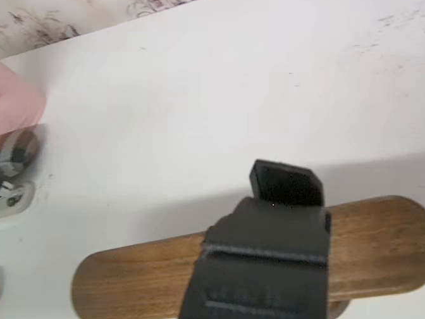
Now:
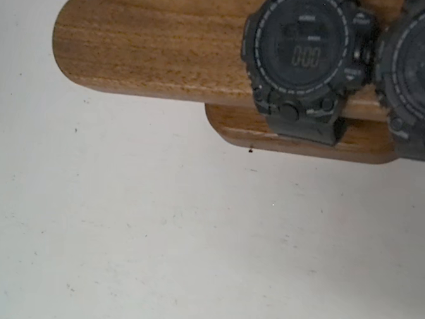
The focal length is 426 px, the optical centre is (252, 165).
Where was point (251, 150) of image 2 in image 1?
out of view
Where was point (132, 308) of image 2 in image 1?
out of view
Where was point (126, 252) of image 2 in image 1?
out of view
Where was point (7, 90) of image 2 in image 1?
[62, 278]
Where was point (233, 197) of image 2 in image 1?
out of view
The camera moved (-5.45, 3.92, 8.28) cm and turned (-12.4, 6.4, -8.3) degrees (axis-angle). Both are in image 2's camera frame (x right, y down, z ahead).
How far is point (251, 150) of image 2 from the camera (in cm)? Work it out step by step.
Match in image 1: out of view, so can't triangulate
Depth by eye: about 26.7 cm
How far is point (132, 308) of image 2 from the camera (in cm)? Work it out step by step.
Match in image 1: out of view, so can't triangulate
Depth by eye: about 25.9 cm
